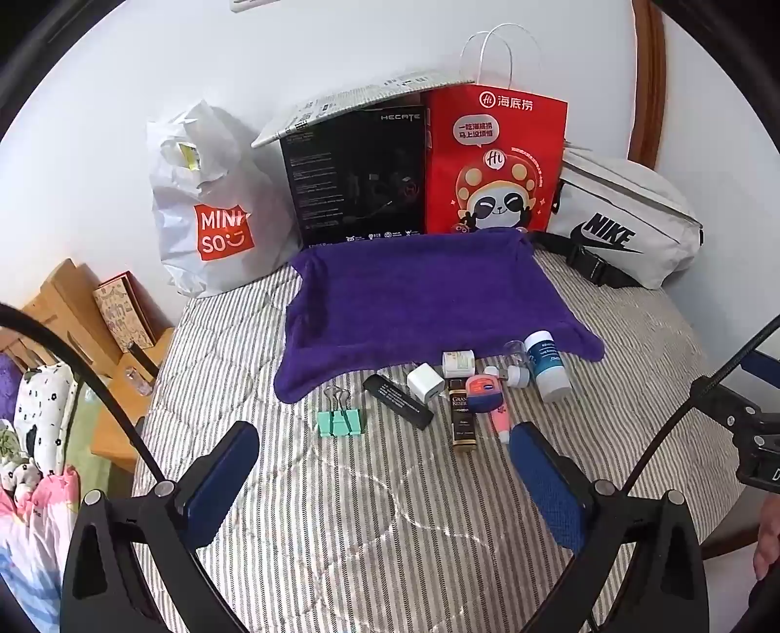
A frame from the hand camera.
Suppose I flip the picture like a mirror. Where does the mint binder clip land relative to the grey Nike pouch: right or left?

right

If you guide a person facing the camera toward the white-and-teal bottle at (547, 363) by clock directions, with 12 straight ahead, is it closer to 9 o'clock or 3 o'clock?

9 o'clock

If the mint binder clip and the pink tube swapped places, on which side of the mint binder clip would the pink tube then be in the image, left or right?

left

